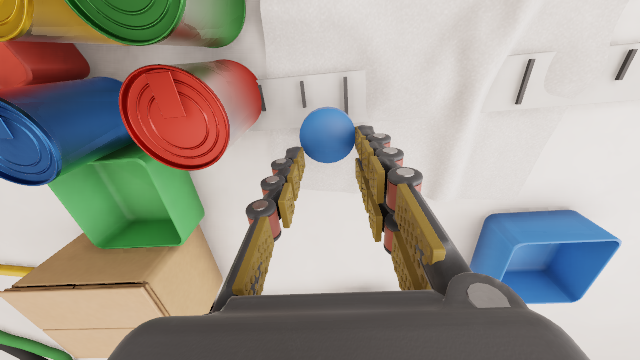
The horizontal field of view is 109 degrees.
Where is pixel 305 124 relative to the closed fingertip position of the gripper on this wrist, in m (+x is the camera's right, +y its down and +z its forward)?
(-0.018, -0.031, 0.003)

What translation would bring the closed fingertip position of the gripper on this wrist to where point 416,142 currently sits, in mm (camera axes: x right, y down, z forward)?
(88, -27, 58)

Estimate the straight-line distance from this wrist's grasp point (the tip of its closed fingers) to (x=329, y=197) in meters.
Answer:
0.099

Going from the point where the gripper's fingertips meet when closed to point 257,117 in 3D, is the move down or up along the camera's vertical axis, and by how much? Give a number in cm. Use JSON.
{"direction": "up", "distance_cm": 4.6}

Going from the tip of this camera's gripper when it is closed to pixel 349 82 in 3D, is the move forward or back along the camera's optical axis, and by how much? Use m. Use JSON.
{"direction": "forward", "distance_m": 0.030}

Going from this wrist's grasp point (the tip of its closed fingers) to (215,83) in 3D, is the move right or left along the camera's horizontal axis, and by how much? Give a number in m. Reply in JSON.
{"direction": "left", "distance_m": 0.069}

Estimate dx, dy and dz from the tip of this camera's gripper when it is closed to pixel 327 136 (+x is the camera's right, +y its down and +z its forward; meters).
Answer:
(-0.002, -0.022, 0.004)

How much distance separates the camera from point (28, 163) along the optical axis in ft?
0.502

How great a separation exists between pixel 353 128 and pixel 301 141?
1.61 inches

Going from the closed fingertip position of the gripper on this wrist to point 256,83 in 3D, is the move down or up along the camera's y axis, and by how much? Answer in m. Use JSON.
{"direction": "up", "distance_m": 0.072}

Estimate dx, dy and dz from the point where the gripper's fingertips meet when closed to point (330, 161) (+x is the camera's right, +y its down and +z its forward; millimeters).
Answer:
(1, -4, 17)

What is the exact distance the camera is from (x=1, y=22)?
0.373 feet

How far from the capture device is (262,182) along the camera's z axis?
13.4cm

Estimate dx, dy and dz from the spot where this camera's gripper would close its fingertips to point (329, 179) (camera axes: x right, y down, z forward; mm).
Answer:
(3, 10, 81)

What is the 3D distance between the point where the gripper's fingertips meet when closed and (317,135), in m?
0.025

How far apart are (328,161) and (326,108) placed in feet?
0.136

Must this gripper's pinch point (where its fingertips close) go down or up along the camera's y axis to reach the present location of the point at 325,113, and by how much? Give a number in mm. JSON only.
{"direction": "up", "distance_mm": 38}

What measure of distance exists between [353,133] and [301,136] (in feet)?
0.130

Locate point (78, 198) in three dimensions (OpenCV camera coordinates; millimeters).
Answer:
(-238, 18, 227)

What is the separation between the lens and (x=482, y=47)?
0.174 m
